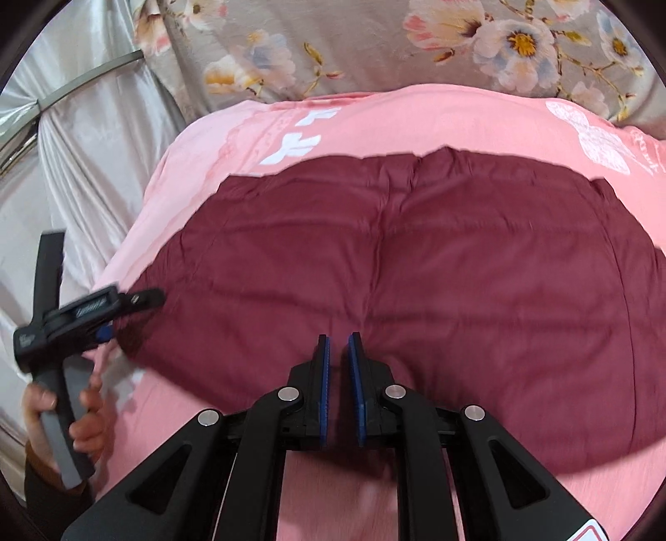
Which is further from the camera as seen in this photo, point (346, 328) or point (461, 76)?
point (461, 76)

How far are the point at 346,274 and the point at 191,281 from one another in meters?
0.144

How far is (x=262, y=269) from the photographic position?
0.190 meters

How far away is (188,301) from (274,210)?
113 millimetres

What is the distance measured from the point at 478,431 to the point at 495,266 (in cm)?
10.7

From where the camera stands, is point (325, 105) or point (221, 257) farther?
point (325, 105)

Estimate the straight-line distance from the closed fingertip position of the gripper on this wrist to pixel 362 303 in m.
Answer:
0.039

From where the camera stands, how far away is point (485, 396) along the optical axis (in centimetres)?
9.9

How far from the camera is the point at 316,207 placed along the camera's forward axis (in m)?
0.208

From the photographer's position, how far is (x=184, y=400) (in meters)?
0.170

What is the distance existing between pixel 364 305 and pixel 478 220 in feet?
0.329

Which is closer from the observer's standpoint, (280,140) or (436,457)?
(436,457)

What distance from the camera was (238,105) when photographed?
1.826ft

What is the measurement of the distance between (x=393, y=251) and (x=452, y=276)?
1.78 inches

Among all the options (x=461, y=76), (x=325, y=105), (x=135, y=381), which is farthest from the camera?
(x=325, y=105)

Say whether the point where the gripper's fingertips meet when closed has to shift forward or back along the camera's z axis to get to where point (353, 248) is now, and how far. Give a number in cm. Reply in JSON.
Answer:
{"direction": "forward", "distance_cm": 5.1}

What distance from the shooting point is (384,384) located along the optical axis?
8.5cm

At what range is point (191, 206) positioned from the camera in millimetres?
423

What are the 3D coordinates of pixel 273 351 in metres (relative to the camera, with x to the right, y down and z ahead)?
(-0.038, 0.045, 0.150)

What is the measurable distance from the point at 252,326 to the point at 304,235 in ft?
0.257

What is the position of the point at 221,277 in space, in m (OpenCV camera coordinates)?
(-0.094, -0.001, 0.200)

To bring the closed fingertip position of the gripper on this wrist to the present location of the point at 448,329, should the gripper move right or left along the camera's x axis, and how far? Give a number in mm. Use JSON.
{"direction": "right", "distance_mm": 59}

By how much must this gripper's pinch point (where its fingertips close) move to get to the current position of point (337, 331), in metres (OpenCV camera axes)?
(0.000, -0.006, 0.020)

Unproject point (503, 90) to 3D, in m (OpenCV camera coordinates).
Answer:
(0.389, -0.433, 0.372)

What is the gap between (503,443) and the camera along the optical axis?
5.0 centimetres

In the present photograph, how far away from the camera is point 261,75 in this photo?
49.2 centimetres

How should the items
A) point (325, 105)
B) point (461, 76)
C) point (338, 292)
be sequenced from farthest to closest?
point (325, 105) → point (461, 76) → point (338, 292)
